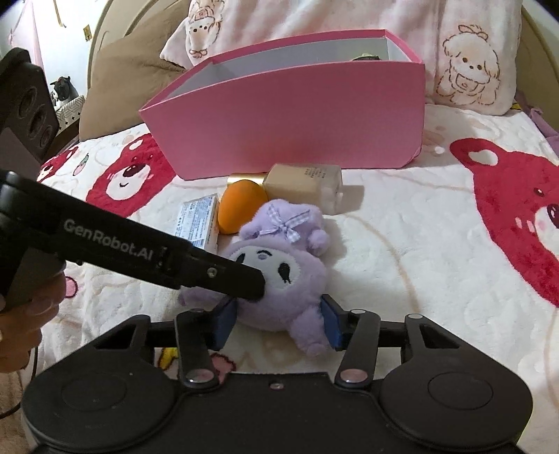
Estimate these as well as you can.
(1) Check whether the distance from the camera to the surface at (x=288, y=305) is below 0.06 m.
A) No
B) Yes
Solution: A
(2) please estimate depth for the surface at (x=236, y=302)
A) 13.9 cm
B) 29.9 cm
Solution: A
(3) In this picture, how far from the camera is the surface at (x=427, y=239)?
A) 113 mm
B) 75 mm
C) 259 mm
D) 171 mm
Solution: D
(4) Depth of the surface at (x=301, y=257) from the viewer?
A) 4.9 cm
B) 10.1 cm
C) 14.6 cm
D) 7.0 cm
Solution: C
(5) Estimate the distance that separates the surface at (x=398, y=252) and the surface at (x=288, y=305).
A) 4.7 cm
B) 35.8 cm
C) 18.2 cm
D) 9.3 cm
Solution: D
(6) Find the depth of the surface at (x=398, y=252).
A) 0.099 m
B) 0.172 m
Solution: B
